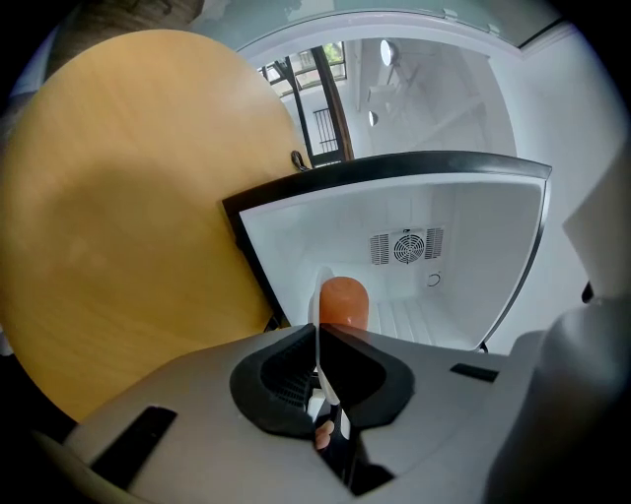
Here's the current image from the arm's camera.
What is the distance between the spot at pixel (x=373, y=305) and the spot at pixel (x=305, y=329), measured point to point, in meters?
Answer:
0.398 meters.
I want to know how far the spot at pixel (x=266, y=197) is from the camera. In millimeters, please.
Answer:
152 millimeters.
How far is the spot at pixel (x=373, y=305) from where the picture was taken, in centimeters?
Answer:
42.9 centimeters.
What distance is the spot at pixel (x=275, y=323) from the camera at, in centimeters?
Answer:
24.6 centimeters.
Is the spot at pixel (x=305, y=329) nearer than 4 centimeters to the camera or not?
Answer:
No.
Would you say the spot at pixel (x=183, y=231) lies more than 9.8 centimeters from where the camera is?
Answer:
Yes.
